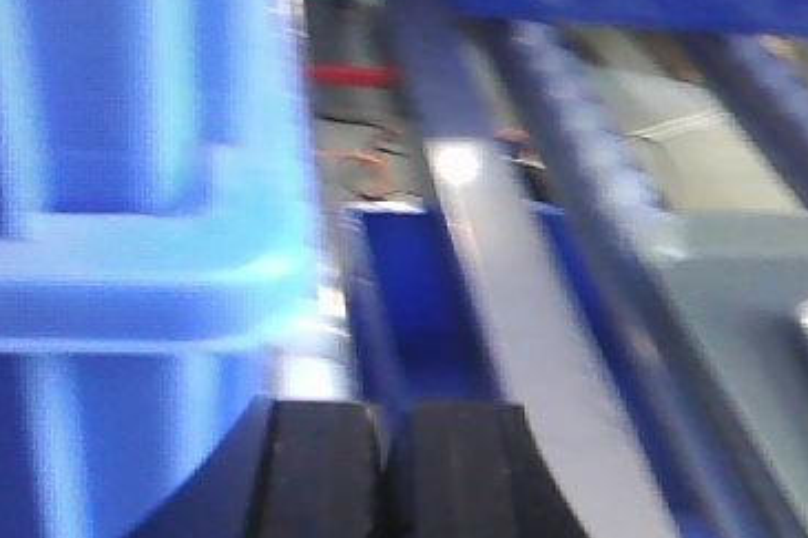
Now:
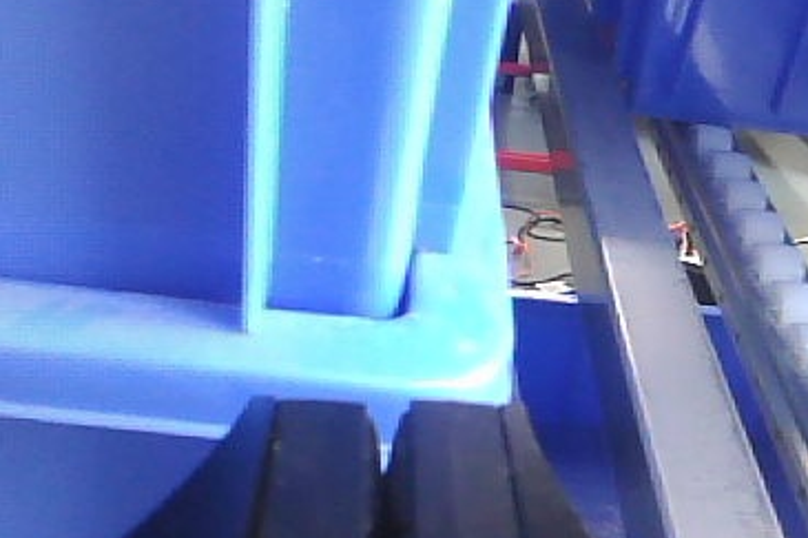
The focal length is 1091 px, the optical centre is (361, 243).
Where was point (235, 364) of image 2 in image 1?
[11, 271]
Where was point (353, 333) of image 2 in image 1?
[137, 231]
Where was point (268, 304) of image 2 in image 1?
[43, 207]
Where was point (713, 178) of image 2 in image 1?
[536, 72]
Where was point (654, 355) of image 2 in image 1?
[486, 250]
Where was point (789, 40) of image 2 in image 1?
out of view
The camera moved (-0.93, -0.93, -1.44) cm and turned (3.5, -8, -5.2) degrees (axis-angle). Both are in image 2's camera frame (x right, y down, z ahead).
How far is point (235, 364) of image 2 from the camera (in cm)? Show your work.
Same point in image 1: (11, 271)
Lens distortion: small
Without the rotation = (11, 271) rotated by (-3.5, 8, 5.2) degrees = (168, 312)
Disparity in x = 168 - 235 = -67 px
Pixels from centre = 168 - 361 = -193 px
Depth = (focal length · move right - pixels from centre · move ahead) / disparity = (1091 · (-0.93) - (-193) · (-1.44)) / (-67) = (-1014.63 - 277.92) / (-67) = -1292.55 / (-67) = 19.3 cm
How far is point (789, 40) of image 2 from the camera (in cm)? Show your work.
Same point in image 1: out of view, so can't triangulate
Depth ≈ 64.7 cm
